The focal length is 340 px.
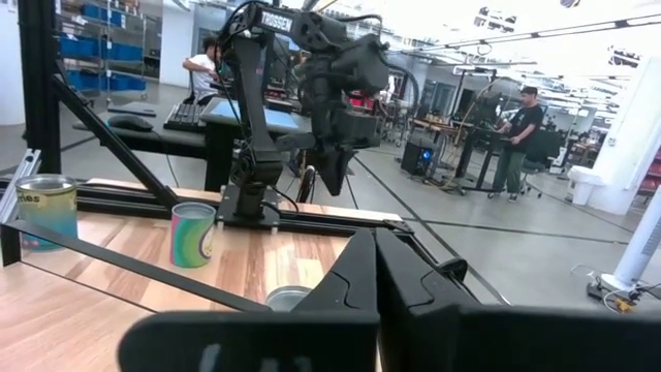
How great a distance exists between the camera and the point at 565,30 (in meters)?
4.612

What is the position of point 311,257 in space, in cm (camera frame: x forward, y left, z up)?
(64.3, 4.9, -13.4)

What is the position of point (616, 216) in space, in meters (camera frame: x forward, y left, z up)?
(5.029, -4.237, -0.429)

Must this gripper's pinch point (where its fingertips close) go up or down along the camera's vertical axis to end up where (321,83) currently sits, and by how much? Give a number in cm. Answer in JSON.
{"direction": "up", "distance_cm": 18.0}

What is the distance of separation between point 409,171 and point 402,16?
242.8 centimetres

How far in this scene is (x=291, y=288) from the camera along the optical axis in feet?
1.222

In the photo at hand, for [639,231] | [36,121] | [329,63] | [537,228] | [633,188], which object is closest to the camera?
[329,63]

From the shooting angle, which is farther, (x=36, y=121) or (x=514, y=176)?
(x=514, y=176)

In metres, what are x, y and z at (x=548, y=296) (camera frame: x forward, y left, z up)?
(2.567, -1.639, -0.834)

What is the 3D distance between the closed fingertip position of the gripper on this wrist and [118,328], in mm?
191

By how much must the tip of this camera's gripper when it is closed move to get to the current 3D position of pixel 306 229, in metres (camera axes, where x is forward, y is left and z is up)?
(0.634, 0.079, -0.074)

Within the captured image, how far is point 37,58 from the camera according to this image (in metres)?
0.538

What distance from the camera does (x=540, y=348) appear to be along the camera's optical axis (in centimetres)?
3.6

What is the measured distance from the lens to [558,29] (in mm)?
4654

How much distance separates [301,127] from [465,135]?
4.606 metres

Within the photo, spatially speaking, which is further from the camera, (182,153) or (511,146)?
(511,146)

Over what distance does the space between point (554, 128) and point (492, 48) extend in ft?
5.072

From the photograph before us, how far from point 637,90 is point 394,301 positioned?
6118mm

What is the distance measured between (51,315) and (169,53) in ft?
18.366

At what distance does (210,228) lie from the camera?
54.1 cm

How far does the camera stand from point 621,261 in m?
2.970

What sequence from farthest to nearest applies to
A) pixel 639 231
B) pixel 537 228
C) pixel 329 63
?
pixel 537 228
pixel 639 231
pixel 329 63

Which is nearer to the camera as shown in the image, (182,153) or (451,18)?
(182,153)

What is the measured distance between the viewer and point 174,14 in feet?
15.599

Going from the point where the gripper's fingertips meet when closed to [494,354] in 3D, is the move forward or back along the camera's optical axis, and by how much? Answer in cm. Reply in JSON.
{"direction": "back", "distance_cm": 7.1}

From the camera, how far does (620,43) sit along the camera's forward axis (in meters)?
4.495

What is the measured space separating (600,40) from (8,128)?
7.297 m
